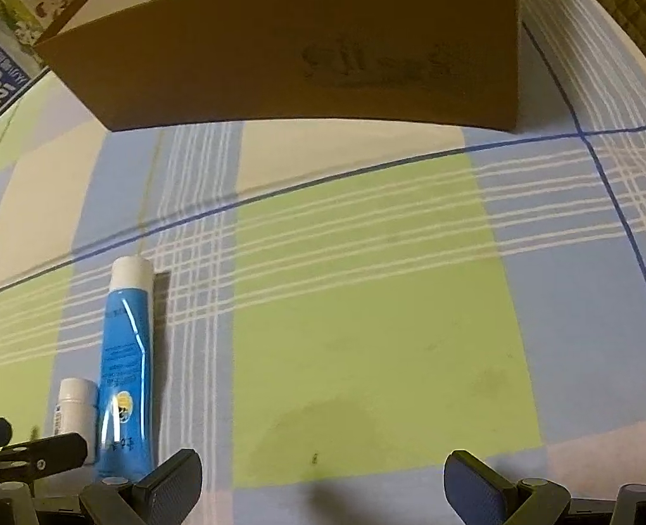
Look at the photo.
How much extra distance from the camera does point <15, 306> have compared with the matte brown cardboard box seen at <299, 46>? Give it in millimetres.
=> 76
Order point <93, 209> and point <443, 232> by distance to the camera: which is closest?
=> point <443, 232>
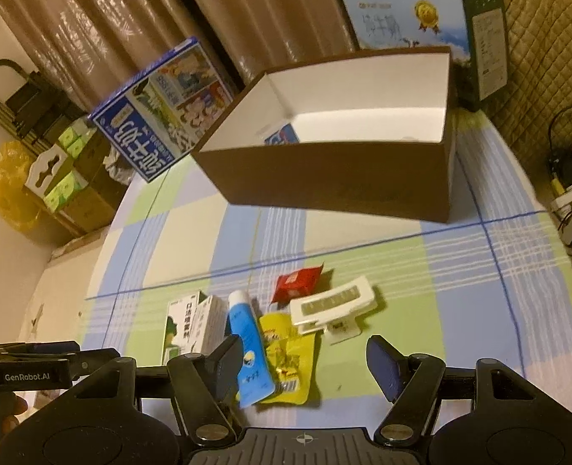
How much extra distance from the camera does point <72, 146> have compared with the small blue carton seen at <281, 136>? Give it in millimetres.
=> 892
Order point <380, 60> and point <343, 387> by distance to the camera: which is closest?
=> point <343, 387>
